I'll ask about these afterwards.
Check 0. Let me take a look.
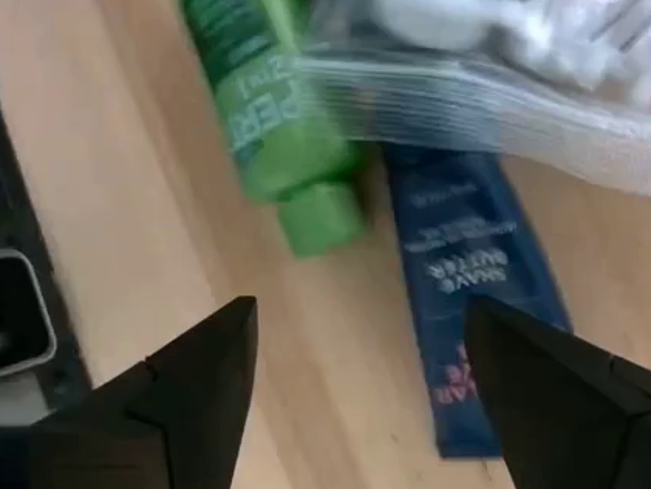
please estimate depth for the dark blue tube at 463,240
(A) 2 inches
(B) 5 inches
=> B
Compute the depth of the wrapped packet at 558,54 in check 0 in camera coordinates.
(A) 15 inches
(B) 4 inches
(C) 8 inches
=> B
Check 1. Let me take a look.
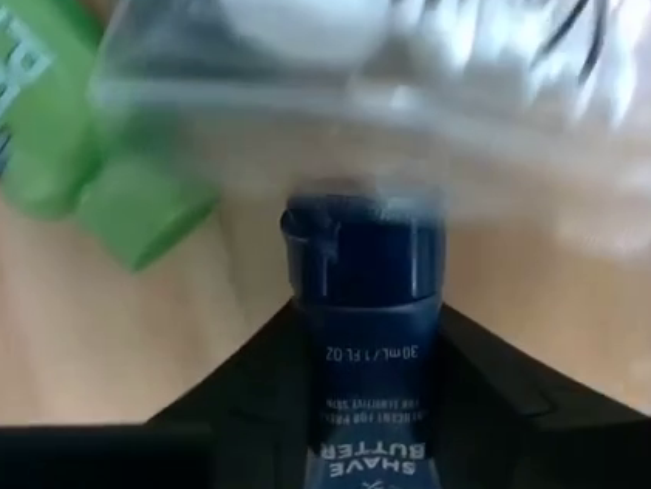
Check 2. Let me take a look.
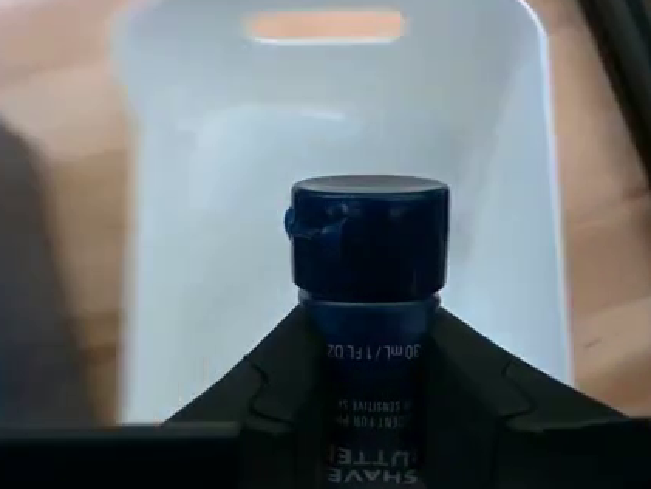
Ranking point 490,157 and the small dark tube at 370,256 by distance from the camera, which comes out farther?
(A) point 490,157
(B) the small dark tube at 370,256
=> A
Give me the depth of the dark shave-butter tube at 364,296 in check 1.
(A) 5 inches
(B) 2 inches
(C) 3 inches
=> C
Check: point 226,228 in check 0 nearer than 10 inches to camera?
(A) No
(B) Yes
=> B
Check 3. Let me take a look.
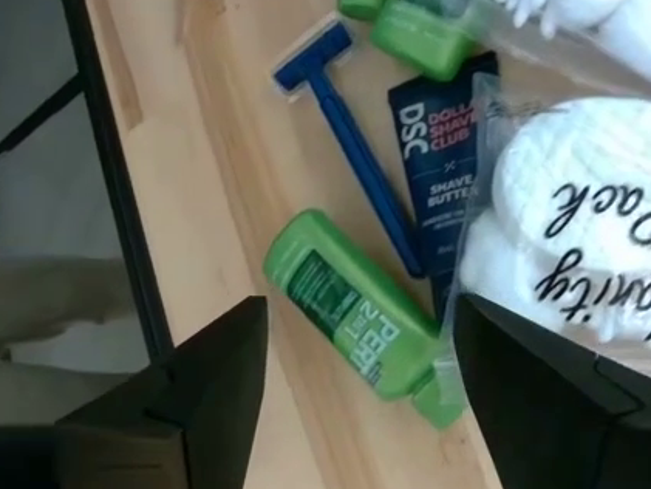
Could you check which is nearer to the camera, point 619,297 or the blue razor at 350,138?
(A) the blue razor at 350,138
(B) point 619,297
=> B
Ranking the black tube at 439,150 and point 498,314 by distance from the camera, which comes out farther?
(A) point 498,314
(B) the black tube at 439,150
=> B
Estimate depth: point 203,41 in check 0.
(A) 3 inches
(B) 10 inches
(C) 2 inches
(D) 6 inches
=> D
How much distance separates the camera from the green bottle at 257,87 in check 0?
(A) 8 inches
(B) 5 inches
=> B
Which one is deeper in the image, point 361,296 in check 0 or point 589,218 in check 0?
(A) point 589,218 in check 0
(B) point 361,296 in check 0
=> B
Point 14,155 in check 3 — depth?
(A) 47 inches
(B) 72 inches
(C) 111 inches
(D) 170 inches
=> B
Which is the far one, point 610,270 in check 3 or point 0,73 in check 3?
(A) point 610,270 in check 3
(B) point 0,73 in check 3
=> B
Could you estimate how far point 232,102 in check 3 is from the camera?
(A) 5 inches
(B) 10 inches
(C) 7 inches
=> B
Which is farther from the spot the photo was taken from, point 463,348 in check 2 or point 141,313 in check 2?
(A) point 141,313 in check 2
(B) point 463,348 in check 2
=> A
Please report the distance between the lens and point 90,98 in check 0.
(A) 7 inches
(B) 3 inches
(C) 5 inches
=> A
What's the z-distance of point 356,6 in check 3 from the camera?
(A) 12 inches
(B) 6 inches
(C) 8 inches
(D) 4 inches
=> C
